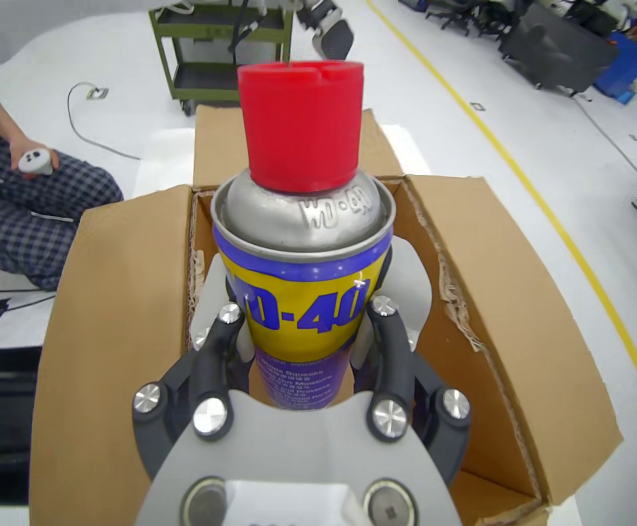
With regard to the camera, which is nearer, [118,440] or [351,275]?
[351,275]

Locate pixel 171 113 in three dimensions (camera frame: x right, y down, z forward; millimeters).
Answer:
(-767, -800, 1309)

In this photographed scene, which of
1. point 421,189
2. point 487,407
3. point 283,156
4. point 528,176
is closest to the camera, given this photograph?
point 283,156

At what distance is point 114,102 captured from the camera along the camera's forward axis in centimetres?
130.8

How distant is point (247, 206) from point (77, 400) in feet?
0.63

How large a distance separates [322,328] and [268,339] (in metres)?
0.02

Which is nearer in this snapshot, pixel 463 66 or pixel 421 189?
pixel 421 189

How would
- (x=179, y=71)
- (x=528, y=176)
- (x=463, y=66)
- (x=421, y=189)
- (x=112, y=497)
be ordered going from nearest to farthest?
(x=112, y=497)
(x=421, y=189)
(x=179, y=71)
(x=528, y=176)
(x=463, y=66)

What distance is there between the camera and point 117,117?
1.25m

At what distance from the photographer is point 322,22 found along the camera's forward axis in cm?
27.1

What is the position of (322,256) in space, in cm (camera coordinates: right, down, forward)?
(0.4, 0.0, 6.6)

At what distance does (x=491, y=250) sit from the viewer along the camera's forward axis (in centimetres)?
23.1

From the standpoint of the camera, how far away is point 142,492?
12.7 cm

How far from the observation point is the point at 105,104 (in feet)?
4.24

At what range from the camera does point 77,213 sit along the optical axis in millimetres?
571

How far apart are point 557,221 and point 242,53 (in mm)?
2265

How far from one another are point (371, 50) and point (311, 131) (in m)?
2.83

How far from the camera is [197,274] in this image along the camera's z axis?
199mm

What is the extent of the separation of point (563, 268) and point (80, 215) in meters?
2.16

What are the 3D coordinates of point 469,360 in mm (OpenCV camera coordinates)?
(141, 92, 199)

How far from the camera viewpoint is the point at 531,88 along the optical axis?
2.33 metres

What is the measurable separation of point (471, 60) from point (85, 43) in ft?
11.80

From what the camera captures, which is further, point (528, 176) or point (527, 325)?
point (528, 176)
